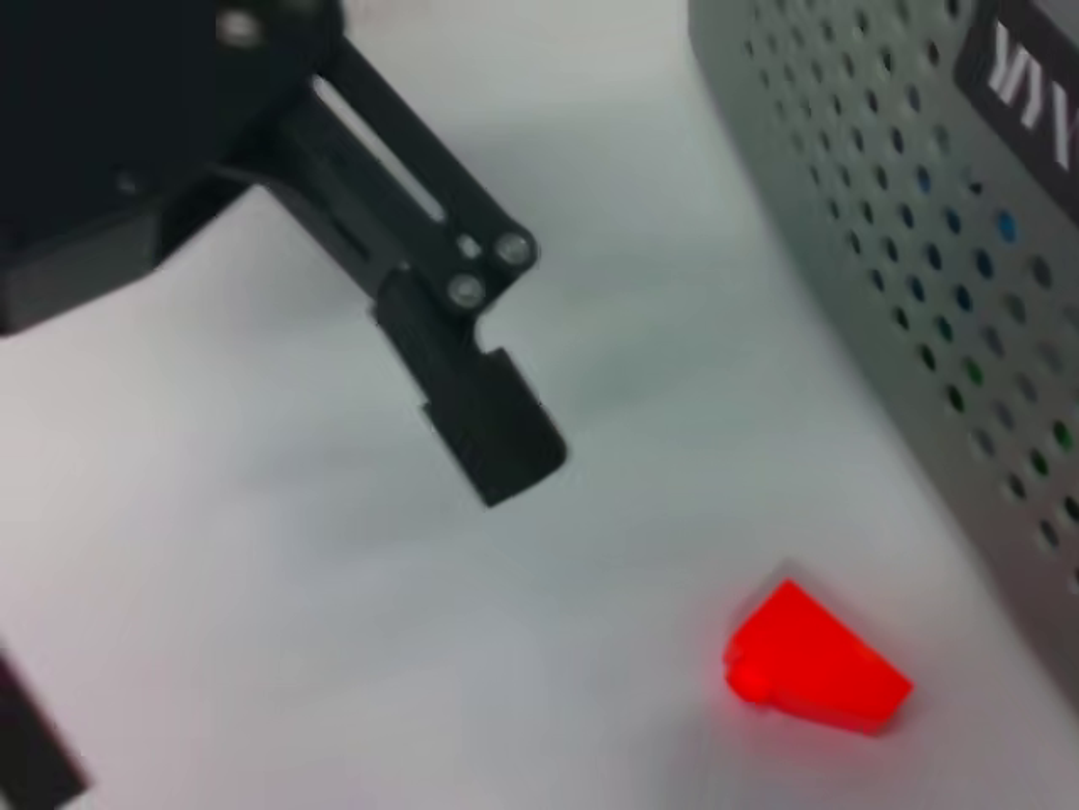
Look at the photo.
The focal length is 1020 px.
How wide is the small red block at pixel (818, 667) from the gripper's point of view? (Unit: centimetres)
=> 2.1 cm
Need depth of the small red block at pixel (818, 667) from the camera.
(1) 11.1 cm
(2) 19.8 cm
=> (2)
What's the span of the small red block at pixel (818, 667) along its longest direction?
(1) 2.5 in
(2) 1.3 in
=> (2)
